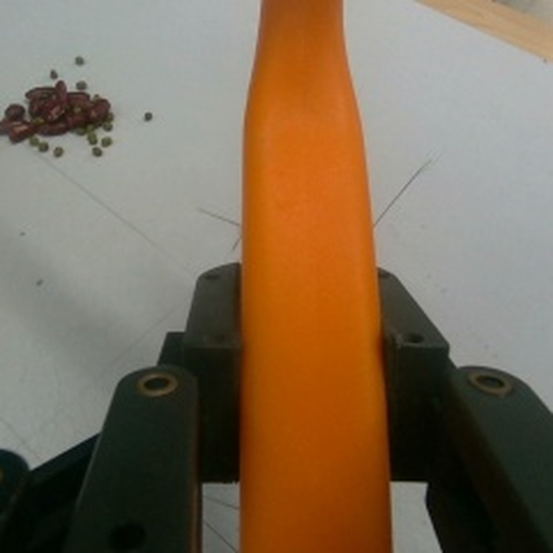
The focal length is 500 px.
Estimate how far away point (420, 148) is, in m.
0.282
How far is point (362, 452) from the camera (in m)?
0.073
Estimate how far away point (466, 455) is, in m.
0.063
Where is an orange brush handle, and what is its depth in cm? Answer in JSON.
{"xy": [314, 420], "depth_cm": 7.5}
